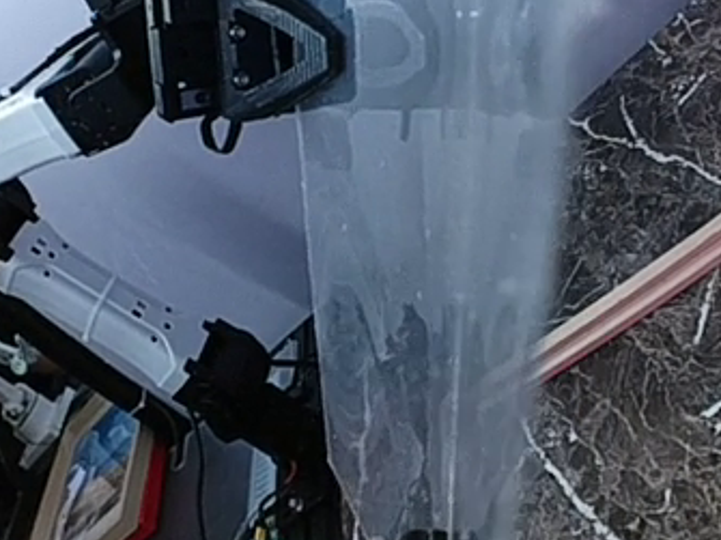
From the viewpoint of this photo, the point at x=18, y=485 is 3226 millimetres away.
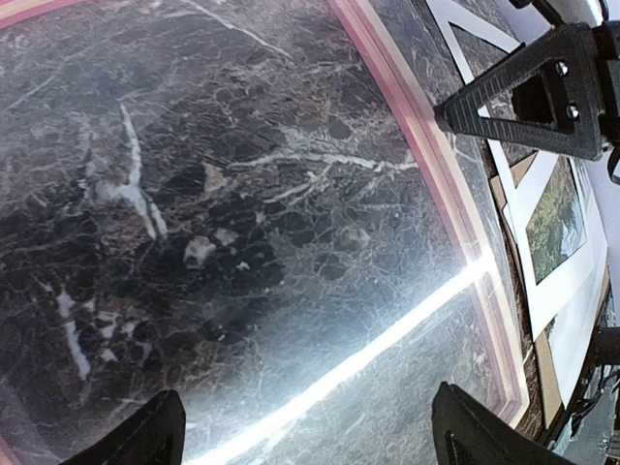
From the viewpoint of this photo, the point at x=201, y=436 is 131 millimetres away.
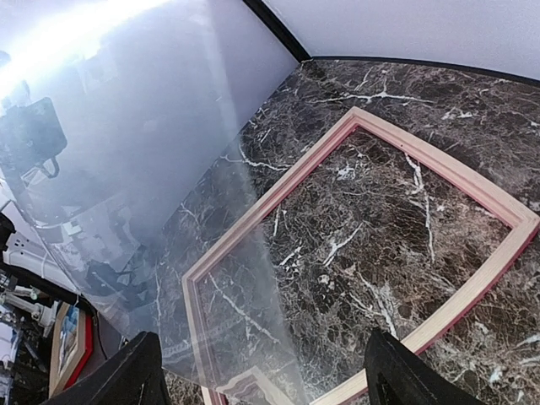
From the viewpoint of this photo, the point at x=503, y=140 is 250 millimetres away.
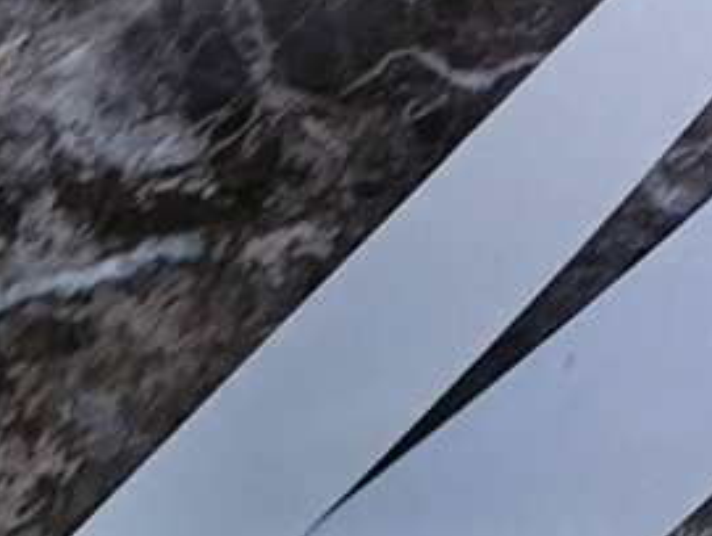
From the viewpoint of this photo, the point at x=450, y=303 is 142 millimetres away.
